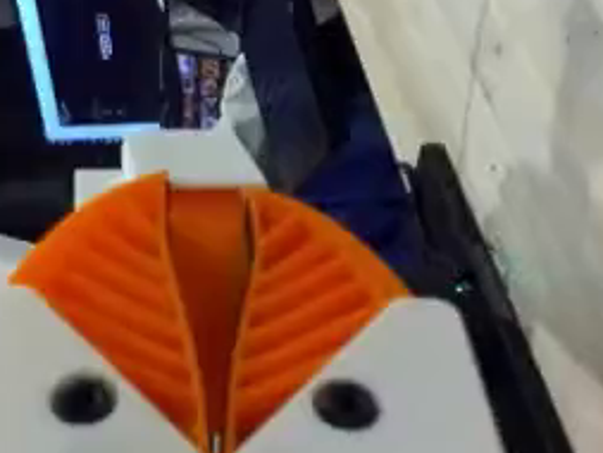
Q: Work out how far the surface at (499,399) is from the camera's viewpoint. [centimeters]
A: Roughly 43.1 cm.
Q: which is nearer, the surface at (544,294) or the surface at (303,261)
A: The surface at (303,261).
Q: Does the surface at (556,189) appear closer to the camera than the surface at (299,320) in this picture?
A: No.
Q: Camera distance of the surface at (270,261)? [centimeters]
A: Roughly 14.6 cm.
Q: Checking: how far is the surface at (148,268) from my camera right now? [centimeters]
A: Roughly 14.1 cm.
